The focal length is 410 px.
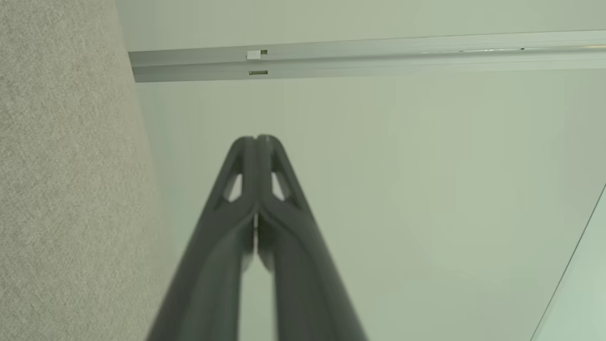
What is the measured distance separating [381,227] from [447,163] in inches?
8.01

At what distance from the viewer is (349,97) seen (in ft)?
2.475

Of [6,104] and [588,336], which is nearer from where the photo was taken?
[6,104]

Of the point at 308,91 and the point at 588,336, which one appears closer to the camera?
the point at 308,91

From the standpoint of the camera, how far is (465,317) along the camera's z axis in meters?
1.129

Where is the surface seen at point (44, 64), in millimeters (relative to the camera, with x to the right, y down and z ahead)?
(-158, -65, 226)

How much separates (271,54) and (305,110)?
0.131m

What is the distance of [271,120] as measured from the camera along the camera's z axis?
783 mm

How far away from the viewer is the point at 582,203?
92.1cm

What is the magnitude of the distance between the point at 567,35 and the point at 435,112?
0.232 metres

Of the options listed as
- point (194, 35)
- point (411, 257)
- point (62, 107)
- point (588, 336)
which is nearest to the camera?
point (62, 107)

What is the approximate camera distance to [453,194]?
0.895m

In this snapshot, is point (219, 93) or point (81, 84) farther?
point (219, 93)

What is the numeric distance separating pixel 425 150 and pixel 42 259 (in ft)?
2.374

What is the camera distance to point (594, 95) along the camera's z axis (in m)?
0.764

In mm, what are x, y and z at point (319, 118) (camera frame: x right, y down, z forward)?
(34, -102, 780)

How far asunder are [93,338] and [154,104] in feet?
1.778

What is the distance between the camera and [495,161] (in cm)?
84.6

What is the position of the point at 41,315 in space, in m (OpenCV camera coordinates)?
(-0.155, 0.087, 0.231)

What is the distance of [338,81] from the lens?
2.409ft

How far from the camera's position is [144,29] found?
0.657 metres

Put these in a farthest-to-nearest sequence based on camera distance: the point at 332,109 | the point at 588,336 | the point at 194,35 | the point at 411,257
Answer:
1. the point at 588,336
2. the point at 411,257
3. the point at 332,109
4. the point at 194,35

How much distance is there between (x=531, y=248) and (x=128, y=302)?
3.004 feet
